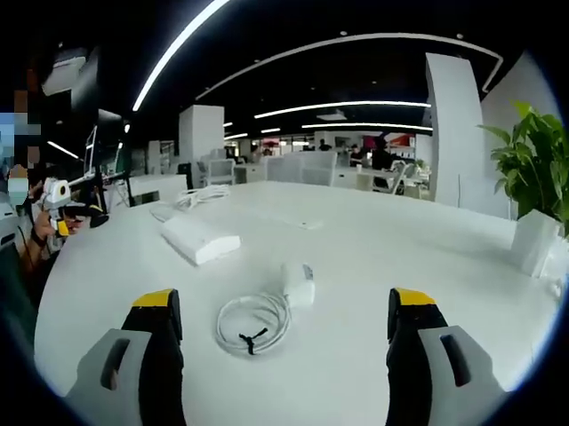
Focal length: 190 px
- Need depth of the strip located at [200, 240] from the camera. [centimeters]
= 28.7
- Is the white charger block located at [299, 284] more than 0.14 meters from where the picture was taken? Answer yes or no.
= yes
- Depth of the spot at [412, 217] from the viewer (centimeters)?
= 48.1
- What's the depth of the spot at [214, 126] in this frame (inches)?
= 177.0
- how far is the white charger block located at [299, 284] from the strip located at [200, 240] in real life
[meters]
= 0.189
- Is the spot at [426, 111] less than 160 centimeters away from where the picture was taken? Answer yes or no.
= no
